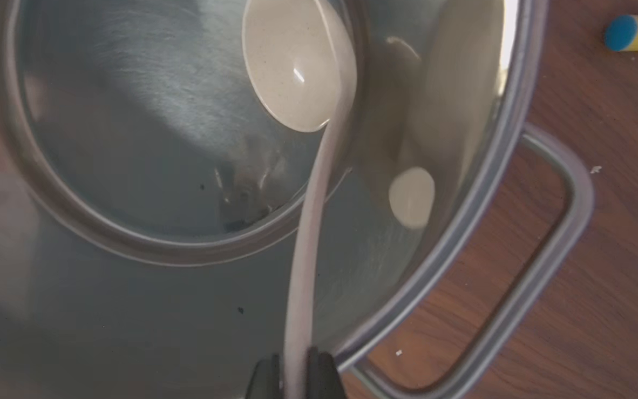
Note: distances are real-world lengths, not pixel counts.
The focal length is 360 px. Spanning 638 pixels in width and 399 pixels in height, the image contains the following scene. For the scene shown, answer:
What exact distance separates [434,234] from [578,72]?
0.907ft

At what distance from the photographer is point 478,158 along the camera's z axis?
121mm

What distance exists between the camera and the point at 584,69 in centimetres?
31.3

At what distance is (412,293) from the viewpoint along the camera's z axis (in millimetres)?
114

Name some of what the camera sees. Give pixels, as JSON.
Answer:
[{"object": "cream plastic spoon", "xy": [294, 52]}]

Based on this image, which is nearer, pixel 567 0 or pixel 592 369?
pixel 567 0

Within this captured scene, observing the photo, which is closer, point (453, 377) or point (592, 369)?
point (453, 377)

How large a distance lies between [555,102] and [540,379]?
0.22 meters

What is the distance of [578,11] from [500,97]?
0.26 m

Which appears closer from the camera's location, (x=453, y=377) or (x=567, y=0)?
(x=453, y=377)

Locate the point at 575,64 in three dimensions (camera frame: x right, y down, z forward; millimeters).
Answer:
(202, -102, 311)

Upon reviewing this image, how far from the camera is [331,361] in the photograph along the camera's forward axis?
9.2cm

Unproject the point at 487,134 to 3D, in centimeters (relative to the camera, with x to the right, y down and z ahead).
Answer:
(5.2, -1.9, 12.0)

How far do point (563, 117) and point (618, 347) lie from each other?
19.8 cm

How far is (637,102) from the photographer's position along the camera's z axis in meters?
0.33

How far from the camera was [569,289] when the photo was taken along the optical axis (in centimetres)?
34.3

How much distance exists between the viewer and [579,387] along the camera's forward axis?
0.36 metres

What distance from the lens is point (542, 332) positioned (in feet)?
1.13
